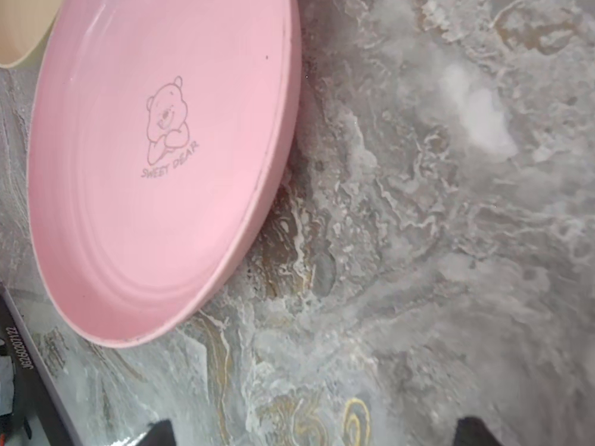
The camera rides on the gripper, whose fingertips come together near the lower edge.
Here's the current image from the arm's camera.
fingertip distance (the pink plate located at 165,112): 16.5 centimetres
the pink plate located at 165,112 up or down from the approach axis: up
